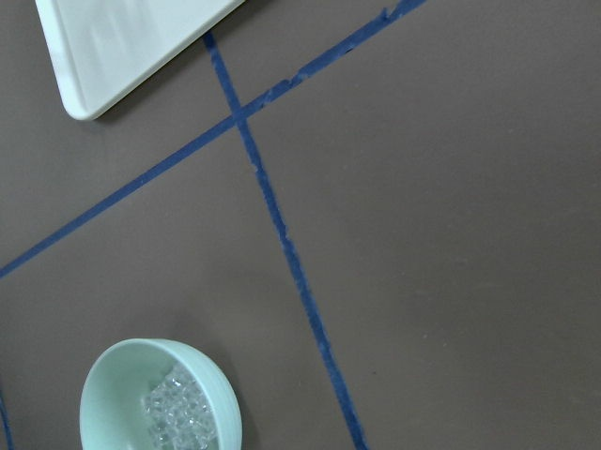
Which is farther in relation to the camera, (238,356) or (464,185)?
(238,356)

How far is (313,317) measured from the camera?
31.0 cm

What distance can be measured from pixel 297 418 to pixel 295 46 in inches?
10.72

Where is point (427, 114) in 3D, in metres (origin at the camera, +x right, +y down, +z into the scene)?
(0.080, -0.069, 0.277)

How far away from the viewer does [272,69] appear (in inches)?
12.94

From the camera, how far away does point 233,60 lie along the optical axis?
0.35 metres

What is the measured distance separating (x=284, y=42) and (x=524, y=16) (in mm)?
161

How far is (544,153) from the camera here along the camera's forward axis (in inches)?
9.72

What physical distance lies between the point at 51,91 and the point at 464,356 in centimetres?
46.0

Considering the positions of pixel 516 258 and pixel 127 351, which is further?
pixel 127 351

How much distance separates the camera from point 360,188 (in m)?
0.30

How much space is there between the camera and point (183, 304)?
0.36m

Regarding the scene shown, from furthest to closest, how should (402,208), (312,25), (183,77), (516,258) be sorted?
(183,77), (312,25), (402,208), (516,258)

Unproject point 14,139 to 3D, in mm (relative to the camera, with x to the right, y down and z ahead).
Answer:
(-318, -94, 479)

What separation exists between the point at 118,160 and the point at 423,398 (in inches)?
12.82

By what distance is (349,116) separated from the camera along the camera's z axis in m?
0.30

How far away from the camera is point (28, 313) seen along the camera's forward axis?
46.0 centimetres

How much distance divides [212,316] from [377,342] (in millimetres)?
136

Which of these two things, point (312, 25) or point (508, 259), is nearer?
point (508, 259)

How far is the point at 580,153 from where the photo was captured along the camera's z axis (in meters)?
0.24

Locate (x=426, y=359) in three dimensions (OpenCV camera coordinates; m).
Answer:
(0.079, 0.086, 0.274)

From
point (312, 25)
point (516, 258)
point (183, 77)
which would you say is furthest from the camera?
point (183, 77)

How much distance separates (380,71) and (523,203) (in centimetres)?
12.4
